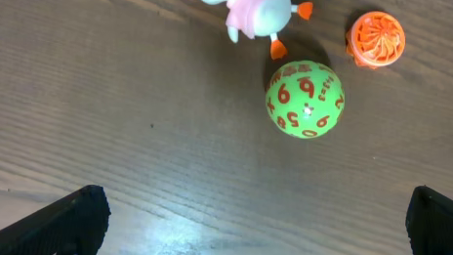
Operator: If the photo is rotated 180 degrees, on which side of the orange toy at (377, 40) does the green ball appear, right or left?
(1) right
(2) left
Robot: (1) right
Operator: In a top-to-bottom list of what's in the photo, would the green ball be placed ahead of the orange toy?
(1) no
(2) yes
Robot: (1) no
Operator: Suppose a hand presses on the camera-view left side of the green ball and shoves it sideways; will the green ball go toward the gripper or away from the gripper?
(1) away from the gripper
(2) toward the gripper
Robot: (1) away from the gripper
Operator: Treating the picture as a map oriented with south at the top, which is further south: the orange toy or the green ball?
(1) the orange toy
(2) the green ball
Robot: (1) the orange toy
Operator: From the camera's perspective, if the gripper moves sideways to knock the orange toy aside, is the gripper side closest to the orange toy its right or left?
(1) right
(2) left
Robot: (1) right
